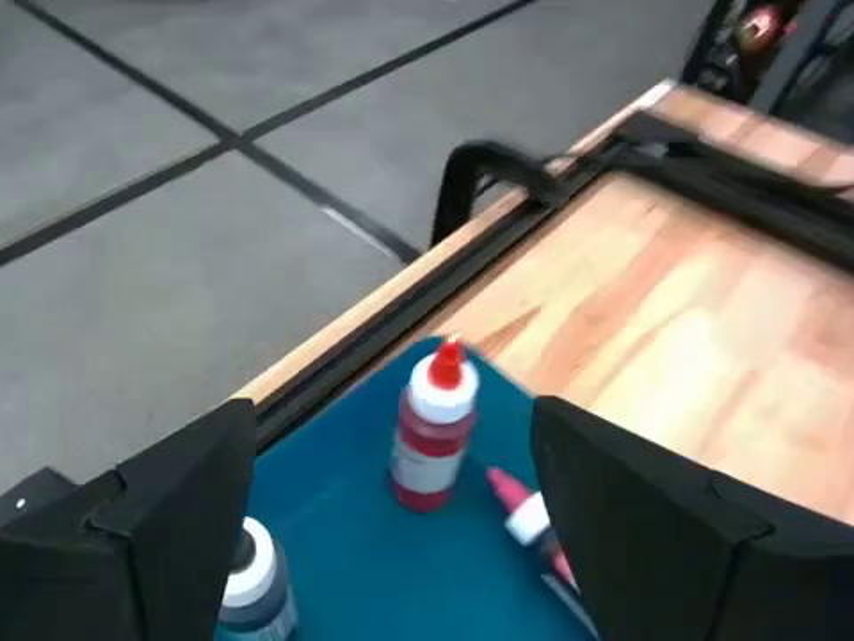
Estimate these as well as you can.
[INFO] finger-to-small bottle @ (438,399) gap: 14 cm.
